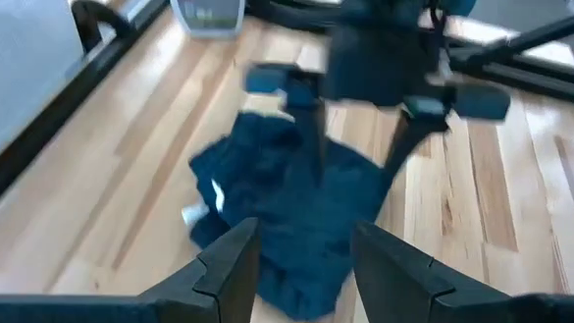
Operator: In the direction the gripper is pointing, would moving 90 mm leave the fingertips short of the white paper tag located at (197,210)?
Robot: Yes
Operator: Relative to the gripper, is the white paper tag on the right or the left in this photo?
Robot: Left
